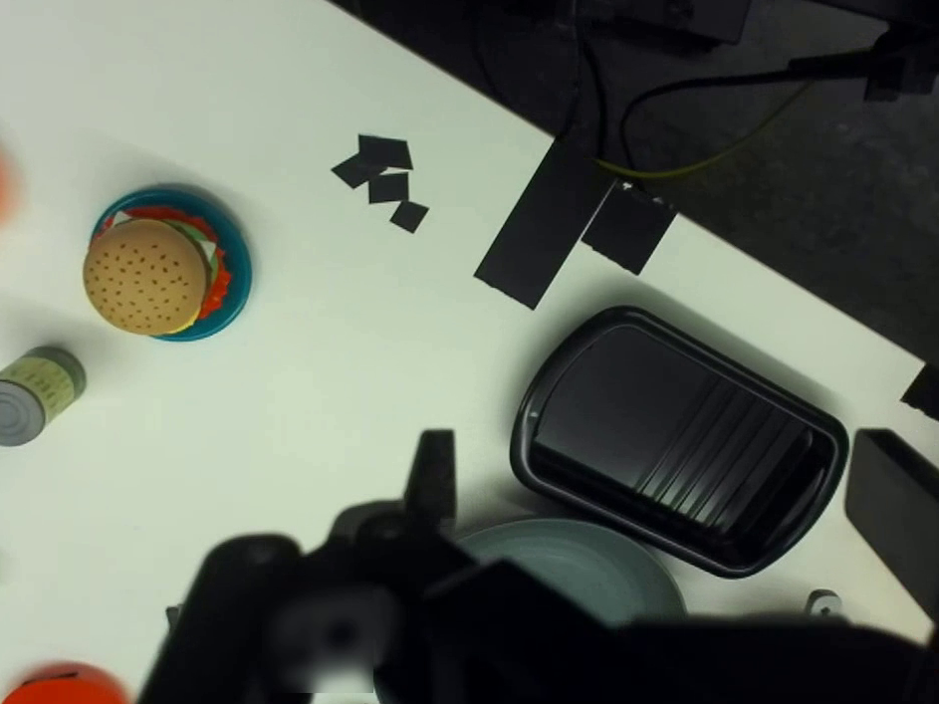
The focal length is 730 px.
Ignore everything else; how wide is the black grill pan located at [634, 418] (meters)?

0.150 m.

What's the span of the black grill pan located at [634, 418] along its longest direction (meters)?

0.239 m.

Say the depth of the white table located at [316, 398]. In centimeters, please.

52.4 cm.

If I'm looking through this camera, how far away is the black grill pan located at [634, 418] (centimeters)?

54.6 cm.

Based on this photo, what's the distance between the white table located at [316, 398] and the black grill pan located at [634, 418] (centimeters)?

23.4 cm.

